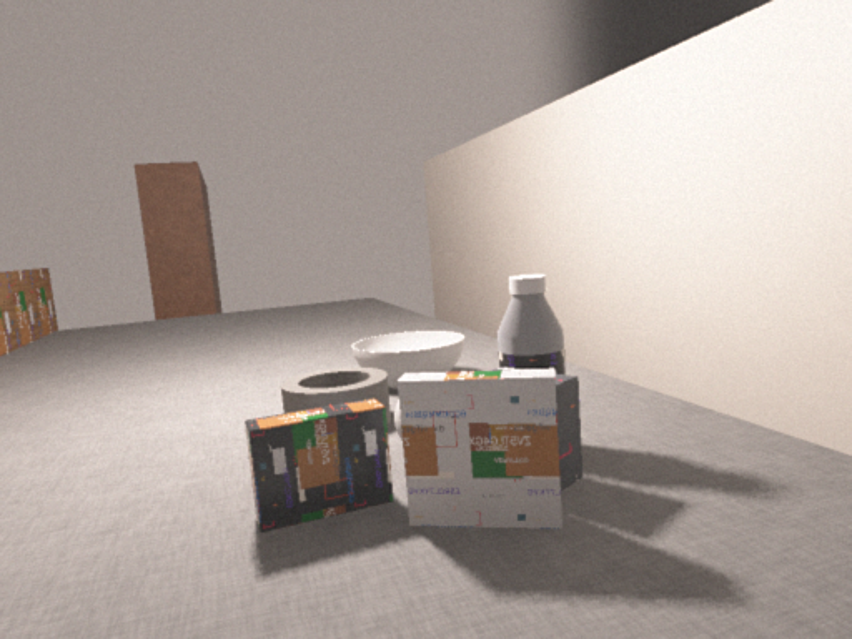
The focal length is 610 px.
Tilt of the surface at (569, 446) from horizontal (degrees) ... 90
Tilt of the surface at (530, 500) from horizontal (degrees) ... 90
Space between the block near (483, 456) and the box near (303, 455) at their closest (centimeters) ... 2.4
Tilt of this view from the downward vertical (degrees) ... 82
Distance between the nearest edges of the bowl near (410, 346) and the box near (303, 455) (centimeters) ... 26.5
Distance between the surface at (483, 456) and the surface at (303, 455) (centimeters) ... 12.3
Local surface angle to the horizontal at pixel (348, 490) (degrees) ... 90
